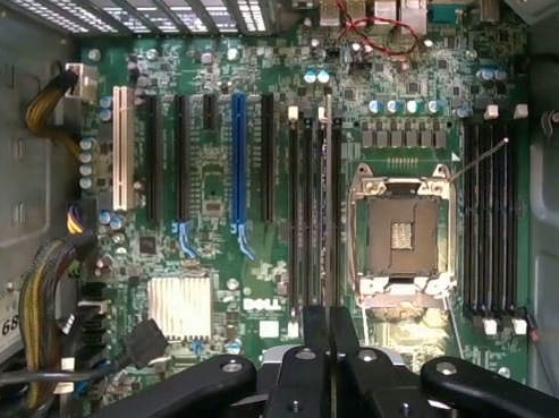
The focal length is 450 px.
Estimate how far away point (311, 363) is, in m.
0.097
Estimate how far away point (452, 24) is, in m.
0.318
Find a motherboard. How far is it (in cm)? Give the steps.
Location: (293, 171)
Opposite edges: (98, 215), (526, 189)
Size in pixels = √((526 - 98)² + (215 - 189)²) = 429 px
Real size ≈ 30.6 cm
Depth = focal length · real size / size in pixels = 450 · 30.6 / 429 = 32.1 cm
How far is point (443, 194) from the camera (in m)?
0.319
